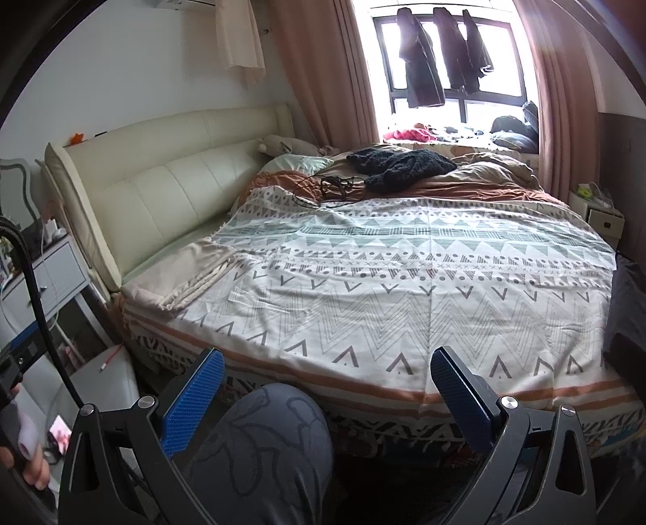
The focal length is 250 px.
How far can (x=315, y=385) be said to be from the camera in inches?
13.68

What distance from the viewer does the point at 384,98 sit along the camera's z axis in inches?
81.73

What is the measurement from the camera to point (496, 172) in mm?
1010

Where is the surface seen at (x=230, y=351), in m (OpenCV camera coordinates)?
(-0.172, 0.131, 0.413)

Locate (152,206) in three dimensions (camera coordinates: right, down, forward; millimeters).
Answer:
(-751, -316, 853)

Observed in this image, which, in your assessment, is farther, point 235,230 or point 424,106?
point 424,106

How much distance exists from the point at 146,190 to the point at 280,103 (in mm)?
1452

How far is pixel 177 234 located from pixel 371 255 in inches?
35.59

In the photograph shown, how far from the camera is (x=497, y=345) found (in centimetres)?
30.0

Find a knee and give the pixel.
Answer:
(267, 448)

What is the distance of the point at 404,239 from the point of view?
2.172 ft

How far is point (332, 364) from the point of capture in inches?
13.91

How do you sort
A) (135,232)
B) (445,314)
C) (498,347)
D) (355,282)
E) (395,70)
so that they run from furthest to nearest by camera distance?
(395,70) → (135,232) → (355,282) → (445,314) → (498,347)

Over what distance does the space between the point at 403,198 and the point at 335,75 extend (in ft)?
4.124

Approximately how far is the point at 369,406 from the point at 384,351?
8.6cm

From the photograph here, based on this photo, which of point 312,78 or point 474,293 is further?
point 312,78

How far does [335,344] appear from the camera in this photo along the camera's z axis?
0.385m

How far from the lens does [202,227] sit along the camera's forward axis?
1130 mm
